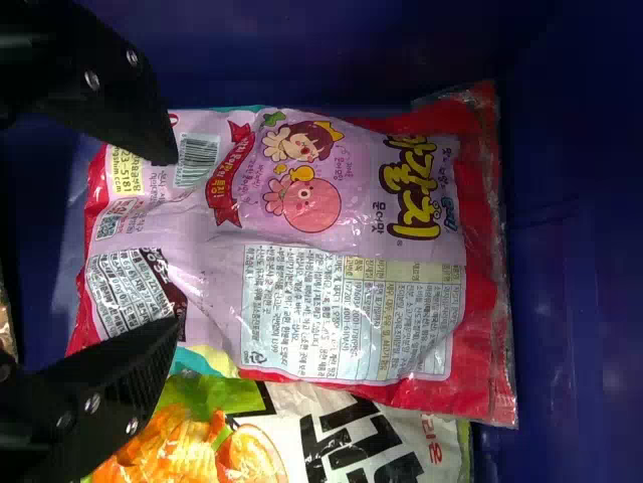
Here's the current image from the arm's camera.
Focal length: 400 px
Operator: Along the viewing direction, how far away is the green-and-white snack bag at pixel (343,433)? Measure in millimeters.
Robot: The camera is 200 millimeters from the green-and-white snack bag at pixel (343,433).
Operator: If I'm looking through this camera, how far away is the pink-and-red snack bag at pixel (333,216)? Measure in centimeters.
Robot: About 18.6 centimeters from the camera.
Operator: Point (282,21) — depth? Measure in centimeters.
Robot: Point (282,21) sits about 18.0 centimeters away.
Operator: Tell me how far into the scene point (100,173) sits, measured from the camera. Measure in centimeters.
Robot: Approximately 20.2 centimeters.
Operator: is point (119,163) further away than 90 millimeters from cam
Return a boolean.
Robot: True
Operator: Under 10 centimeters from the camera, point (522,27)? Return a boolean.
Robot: False
